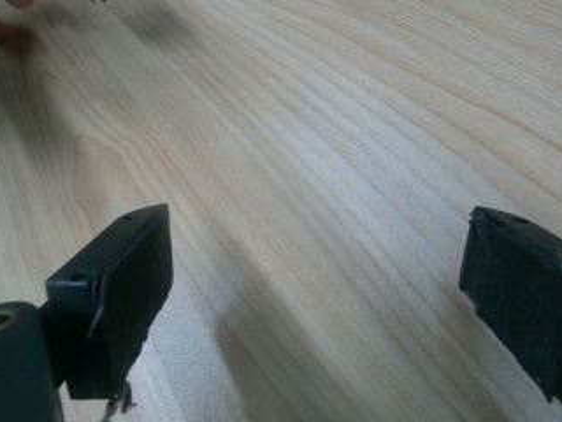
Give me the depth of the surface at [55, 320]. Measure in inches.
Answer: 2.5in
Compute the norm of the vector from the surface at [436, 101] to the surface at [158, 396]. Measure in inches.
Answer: 5.4in
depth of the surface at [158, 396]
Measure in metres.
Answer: 0.108m
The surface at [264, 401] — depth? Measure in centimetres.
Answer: 10.3cm
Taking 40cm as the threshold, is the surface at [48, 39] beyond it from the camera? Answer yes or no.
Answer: no
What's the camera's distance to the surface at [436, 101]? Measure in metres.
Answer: 0.142m
